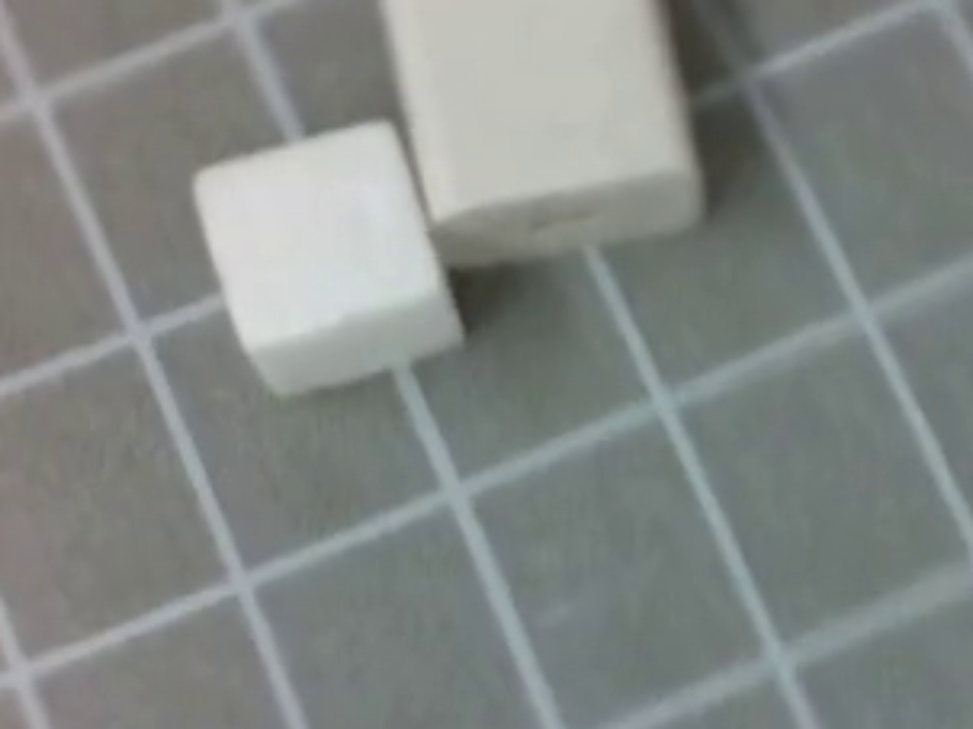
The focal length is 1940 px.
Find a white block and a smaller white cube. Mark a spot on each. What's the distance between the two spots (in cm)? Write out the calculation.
White block: at (531, 69), depth ~ 33.1 cm
Smaller white cube: at (329, 252), depth ~ 32.4 cm
Gap in the image plane ~ 4.6 cm
Depth gap = 33.1 - 32.4 = 0.7 cm
Total distance = sqrt(gap in the image plane**2 + depth gap**2) = sqrt(4.6**2 + 0.7**2) = 4.7 cm
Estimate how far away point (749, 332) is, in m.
0.352
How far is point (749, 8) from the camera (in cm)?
36.7
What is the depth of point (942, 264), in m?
0.356
